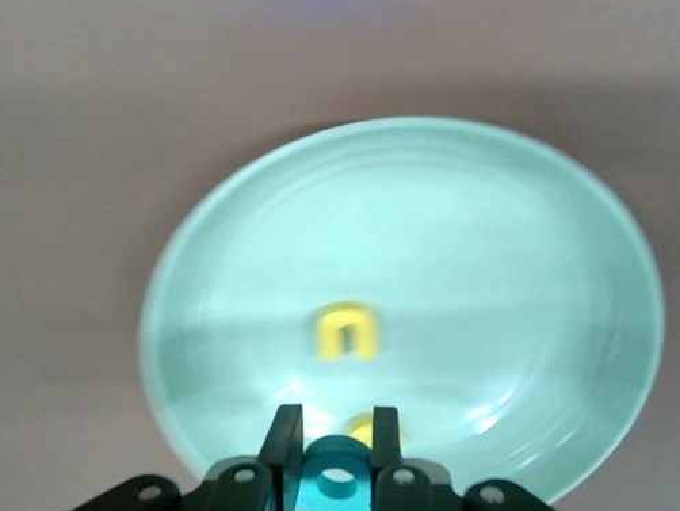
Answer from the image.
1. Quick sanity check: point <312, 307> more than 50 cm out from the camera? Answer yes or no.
No
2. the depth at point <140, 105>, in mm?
189 mm
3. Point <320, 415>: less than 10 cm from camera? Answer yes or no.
No
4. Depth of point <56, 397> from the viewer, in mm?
248 mm
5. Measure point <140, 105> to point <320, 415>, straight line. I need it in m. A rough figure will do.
0.15 m
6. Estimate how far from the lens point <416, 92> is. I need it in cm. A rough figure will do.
18 cm
